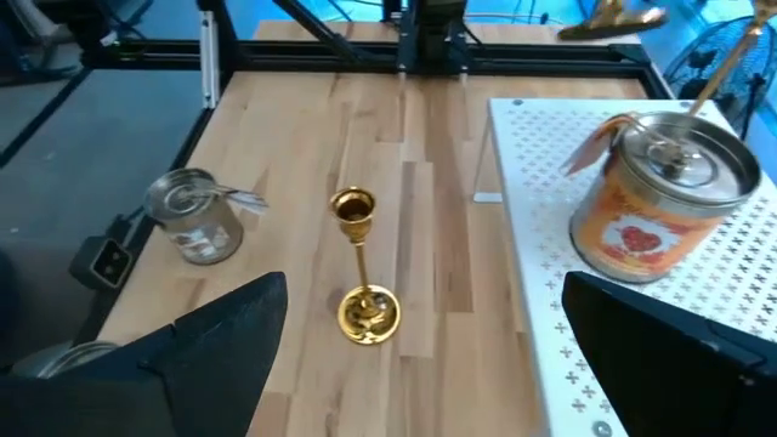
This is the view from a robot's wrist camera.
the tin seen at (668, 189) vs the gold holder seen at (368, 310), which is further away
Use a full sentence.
When the tin seen at (668, 189) and the gold holder seen at (368, 310) are compared by camera distance, the farther is the gold holder.

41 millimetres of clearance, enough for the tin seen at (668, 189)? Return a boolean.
False

